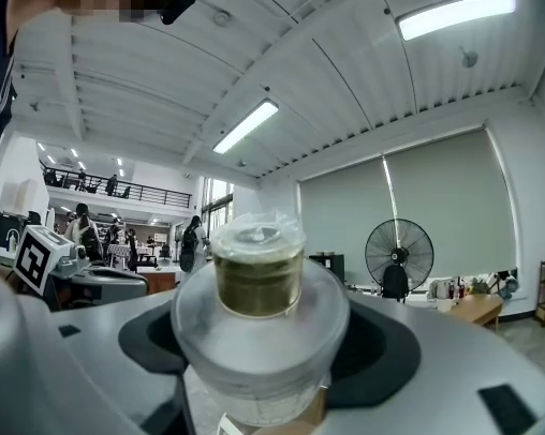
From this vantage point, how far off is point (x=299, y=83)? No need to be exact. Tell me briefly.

The depth is 5 feet.

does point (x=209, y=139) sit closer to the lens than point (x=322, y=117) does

No.

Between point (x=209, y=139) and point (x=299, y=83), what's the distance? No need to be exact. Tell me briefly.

6 feet or so.

